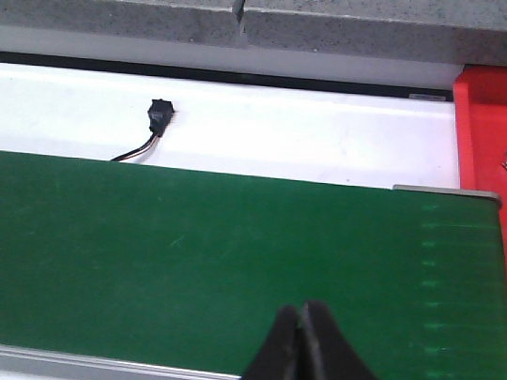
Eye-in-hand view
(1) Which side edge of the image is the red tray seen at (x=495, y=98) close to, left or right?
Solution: Right.
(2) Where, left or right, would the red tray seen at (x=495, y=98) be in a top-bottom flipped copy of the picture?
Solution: Right.
